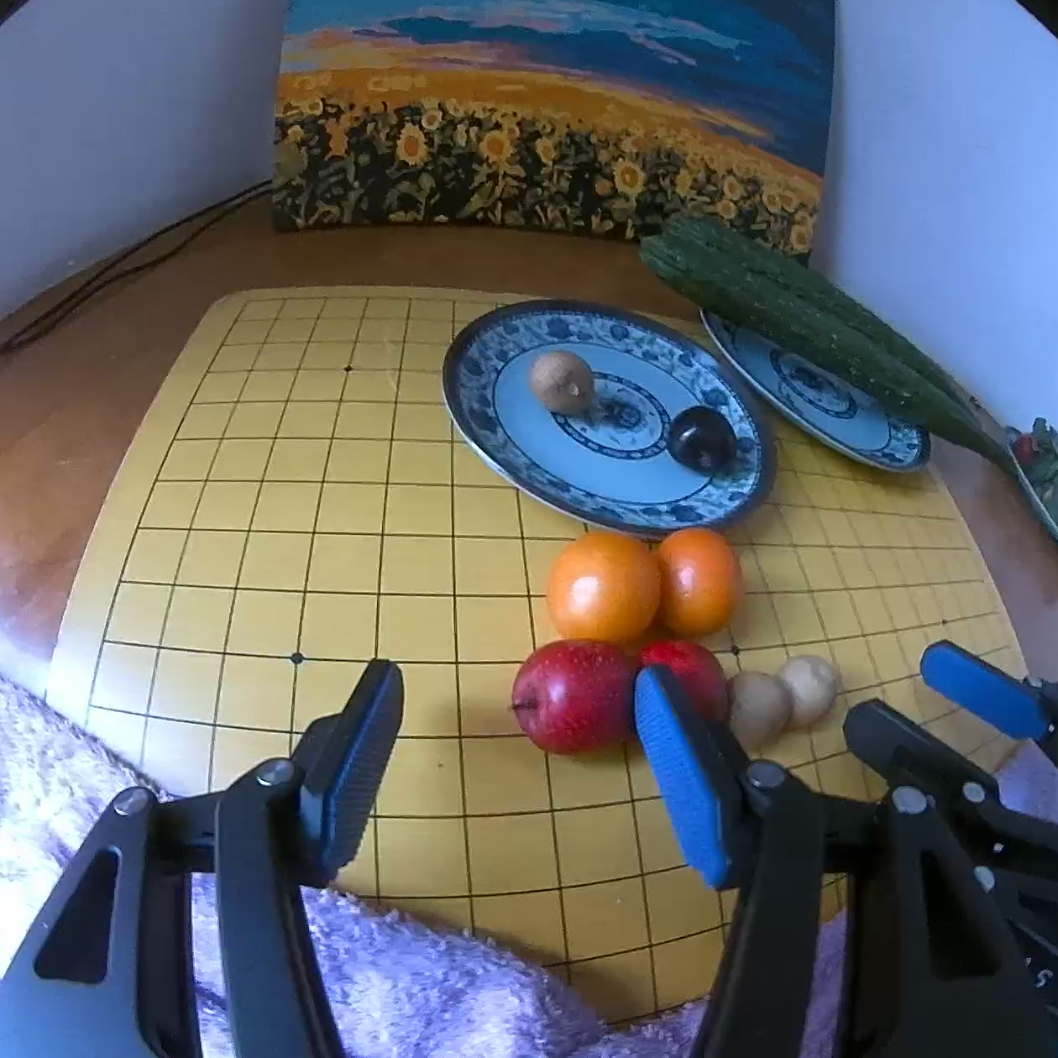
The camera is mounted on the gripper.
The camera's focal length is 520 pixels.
Q: Relative to the red apple at x=572, y=699, does the small brown fruit at x=558, y=377 belong to the background or the foreground of the shot?
A: The background.
Q: If depth keying removed only the more distant of the sunflower painting at x=614, y=101 and the small brown fruit at x=558, y=377, would the small brown fruit at x=558, y=377 disappear from the picture?
A: No.
